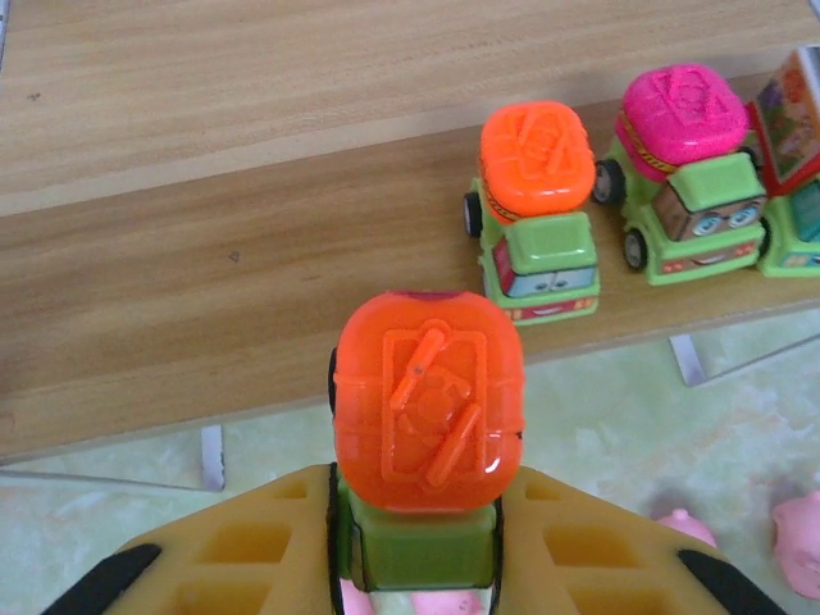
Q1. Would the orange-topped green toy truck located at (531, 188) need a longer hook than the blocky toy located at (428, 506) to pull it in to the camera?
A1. Yes.

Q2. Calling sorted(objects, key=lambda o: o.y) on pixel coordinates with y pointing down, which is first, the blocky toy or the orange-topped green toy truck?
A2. The orange-topped green toy truck.

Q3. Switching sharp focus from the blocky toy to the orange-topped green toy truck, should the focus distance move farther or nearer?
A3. Farther.

